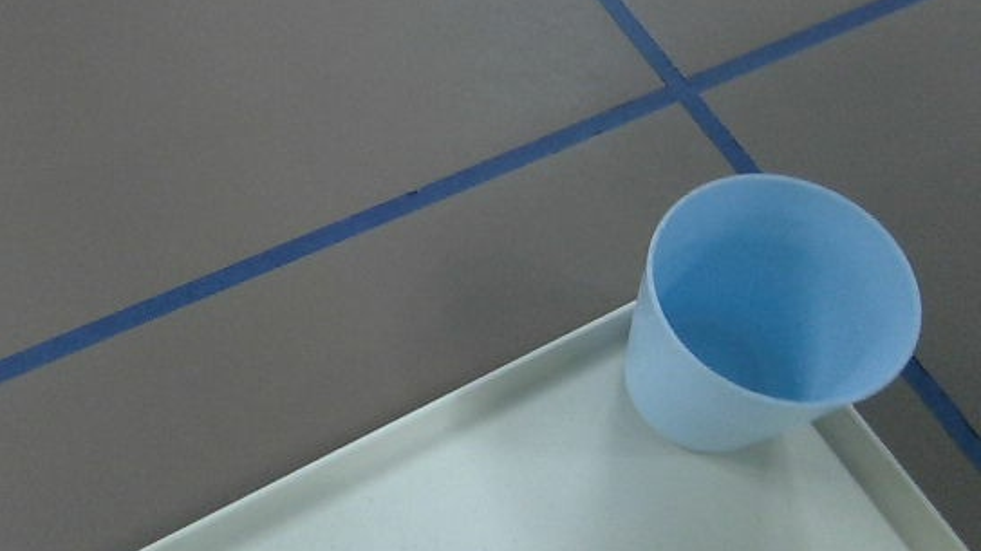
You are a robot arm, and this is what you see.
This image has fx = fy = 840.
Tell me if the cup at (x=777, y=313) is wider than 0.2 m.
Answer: nope
